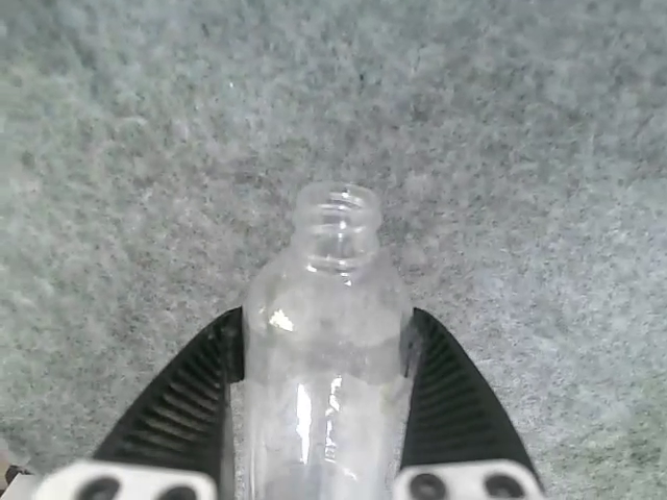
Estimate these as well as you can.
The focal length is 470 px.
depth from camera for the spot at pixel <310, 46>
No need to be exact. Tell me briefly.

Roughly 5 inches from the viewpoint.

Need depth of the spot at pixel <425, 271> from the camera. No need to be exact. Tell me briefly.

About 6 inches.

What's the straight distance from the spot at pixel <403, 163> over to the spot at pixel <114, 336>? No need to be exact. Tell me briefly.

roughly 5 inches

Between the spot at pixel <310, 46> and the spot at pixel <112, 236>, how far is it? No need to be exact. Tell me briefly.

Roughly 4 inches.

